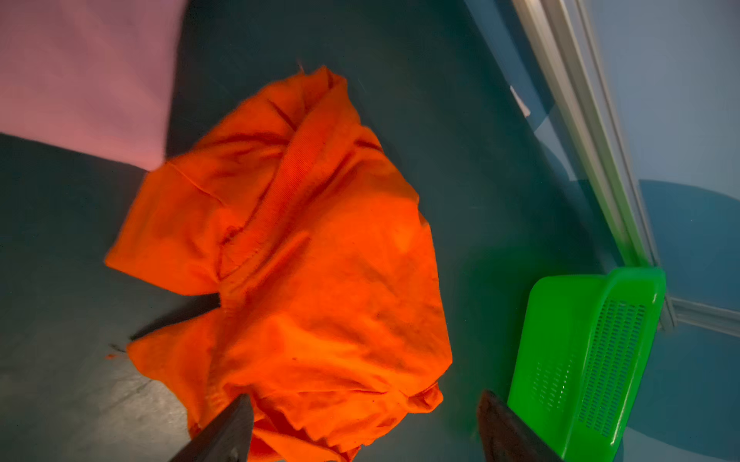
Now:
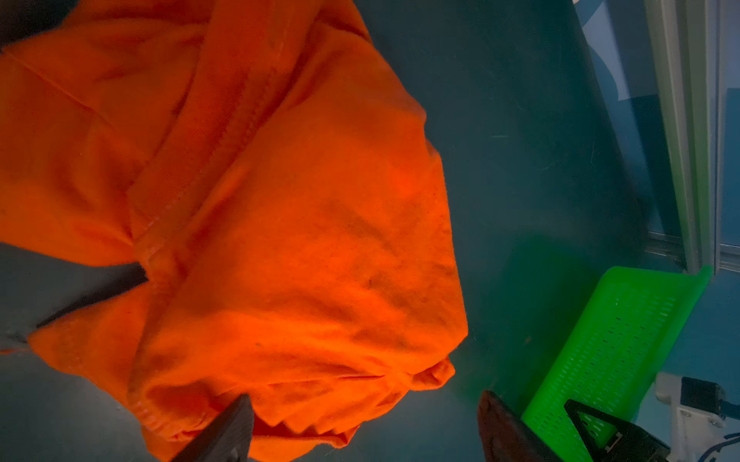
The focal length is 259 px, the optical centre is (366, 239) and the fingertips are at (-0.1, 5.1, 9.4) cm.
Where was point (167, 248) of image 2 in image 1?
[244, 284]
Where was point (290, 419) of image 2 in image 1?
[310, 426]
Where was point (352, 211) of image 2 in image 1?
[367, 263]
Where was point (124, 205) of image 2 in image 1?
[220, 255]
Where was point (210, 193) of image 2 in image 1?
[277, 249]
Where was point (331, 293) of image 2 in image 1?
[350, 321]
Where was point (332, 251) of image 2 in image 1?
[353, 291]
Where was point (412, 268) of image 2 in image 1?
[409, 306]
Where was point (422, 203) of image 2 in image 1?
[416, 258]
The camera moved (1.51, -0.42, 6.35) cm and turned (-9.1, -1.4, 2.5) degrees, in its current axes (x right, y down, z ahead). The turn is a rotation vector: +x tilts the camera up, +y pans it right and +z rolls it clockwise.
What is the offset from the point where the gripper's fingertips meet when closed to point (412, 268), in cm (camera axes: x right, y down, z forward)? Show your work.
In image 1: (409, 306)
Lens distortion: small, but non-square pixels can throw off triangulation
Depth ≈ 16.1 cm
Right of the camera ≈ 2.9 cm
Down from the camera ≈ 1.6 cm
Offset = (right, down, depth) − fingertips = (2.9, 1.6, 16.1) − (-0.1, 5.1, 9.4) = (3.0, -3.5, 6.7) cm
Between the fingers? no
